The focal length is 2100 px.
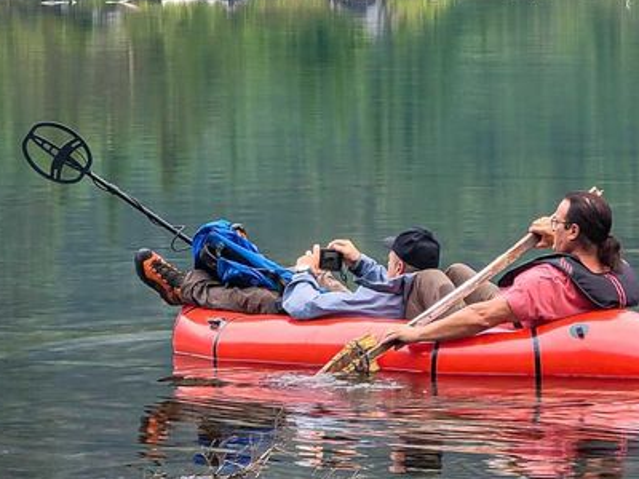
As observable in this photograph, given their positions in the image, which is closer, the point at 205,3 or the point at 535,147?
the point at 535,147

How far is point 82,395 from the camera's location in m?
13.3

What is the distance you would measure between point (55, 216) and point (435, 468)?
1195cm

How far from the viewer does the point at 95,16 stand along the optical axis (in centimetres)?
6726

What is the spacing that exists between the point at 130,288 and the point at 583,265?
216 inches

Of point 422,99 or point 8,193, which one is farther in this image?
point 422,99

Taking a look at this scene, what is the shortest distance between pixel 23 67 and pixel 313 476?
1302 inches

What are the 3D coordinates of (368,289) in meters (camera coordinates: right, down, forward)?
(0.33, 0.34, 14.06)

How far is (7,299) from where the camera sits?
17049 mm

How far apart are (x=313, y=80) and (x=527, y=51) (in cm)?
857

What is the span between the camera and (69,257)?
1920cm

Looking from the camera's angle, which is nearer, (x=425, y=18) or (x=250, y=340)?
(x=250, y=340)

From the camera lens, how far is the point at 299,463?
11.1 m

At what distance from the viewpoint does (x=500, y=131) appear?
30.2 meters

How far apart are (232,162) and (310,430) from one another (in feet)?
49.4

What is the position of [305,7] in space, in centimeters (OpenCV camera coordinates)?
(-48, -819, 7429)

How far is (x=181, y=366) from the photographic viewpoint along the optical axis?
560 inches

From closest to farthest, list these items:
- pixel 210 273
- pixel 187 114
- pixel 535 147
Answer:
pixel 210 273 < pixel 535 147 < pixel 187 114

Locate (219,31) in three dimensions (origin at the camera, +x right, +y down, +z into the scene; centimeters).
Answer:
(-271, -567, 5739)

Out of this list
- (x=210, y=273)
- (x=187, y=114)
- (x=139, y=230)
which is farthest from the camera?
(x=187, y=114)

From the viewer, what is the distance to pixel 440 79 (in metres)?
39.7

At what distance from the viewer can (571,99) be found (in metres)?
34.9

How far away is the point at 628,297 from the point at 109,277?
622 centimetres
